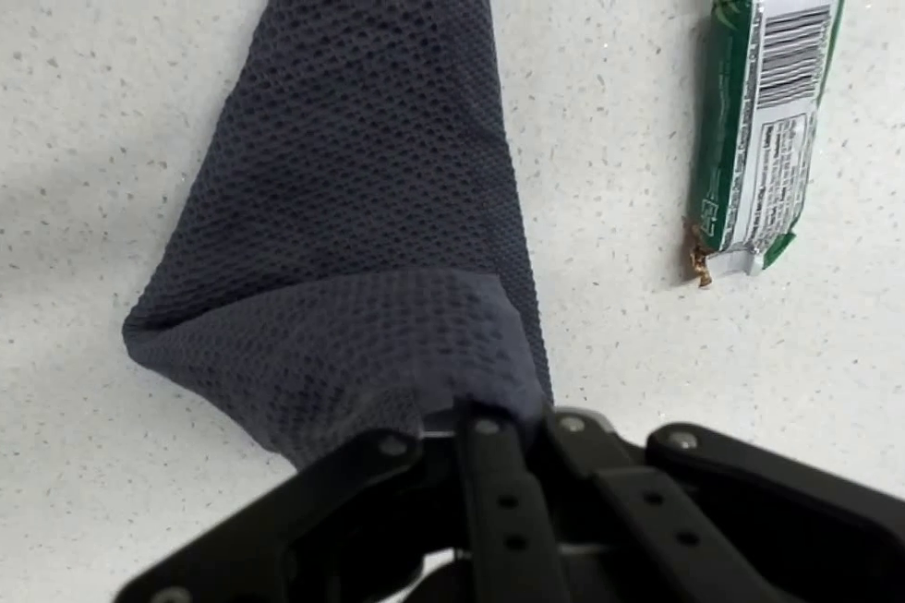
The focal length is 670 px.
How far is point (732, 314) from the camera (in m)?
0.328
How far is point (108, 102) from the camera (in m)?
0.257
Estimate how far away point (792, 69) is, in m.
0.245
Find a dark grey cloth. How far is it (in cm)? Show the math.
Pixel: (372, 167)
Opposite edges: (163, 253), (517, 197)
Size in the image = √((517 − 163)² + (253 − 197)²) = 358 px
Physical size ≈ 14.8 cm
Distance from the camera = focal length × physical size / size in the image = 670 × 14.8 / 358 = 27.7 cm
